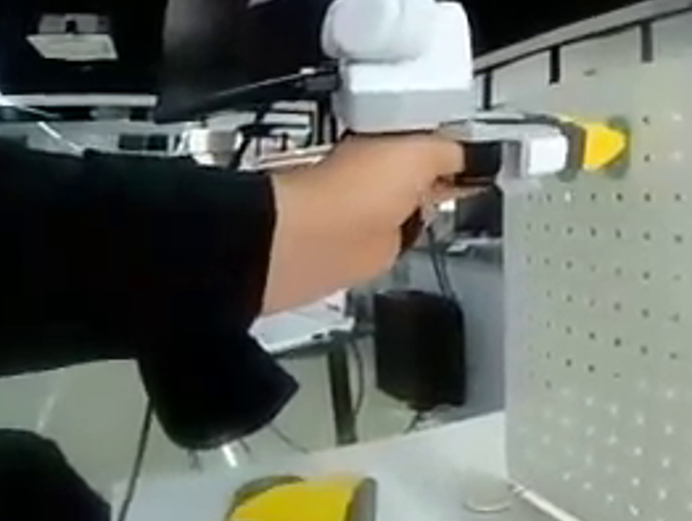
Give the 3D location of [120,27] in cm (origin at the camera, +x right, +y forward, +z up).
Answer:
(-229.0, 466.1, 202.4)

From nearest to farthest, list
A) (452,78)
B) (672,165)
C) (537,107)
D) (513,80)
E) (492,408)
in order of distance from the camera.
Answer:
(452,78), (672,165), (537,107), (492,408), (513,80)

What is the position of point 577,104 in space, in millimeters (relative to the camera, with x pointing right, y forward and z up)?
(166, 373, 116)

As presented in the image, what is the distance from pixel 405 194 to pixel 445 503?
1.112 feet

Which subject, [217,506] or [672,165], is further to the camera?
[217,506]

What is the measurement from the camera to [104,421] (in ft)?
8.889

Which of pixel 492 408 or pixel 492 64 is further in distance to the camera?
pixel 492 64

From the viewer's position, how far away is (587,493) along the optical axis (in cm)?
39.1

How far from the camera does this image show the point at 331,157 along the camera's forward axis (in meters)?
0.278

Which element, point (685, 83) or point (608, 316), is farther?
point (608, 316)

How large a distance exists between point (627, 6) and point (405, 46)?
4182mm

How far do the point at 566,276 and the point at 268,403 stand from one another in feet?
0.825

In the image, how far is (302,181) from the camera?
0.270 metres

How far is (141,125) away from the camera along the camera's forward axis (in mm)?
5873

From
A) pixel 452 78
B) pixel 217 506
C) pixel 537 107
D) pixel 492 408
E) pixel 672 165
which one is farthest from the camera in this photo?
pixel 492 408

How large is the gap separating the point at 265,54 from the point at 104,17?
4.661 metres

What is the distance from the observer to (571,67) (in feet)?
13.911

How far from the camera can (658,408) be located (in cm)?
31.7

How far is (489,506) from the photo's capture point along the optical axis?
46.8cm

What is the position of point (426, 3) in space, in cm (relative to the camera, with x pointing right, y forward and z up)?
(3.2, 24.6, 12.2)

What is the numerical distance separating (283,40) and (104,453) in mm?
2328

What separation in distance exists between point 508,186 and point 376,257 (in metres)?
0.081

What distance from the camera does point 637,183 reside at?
323mm
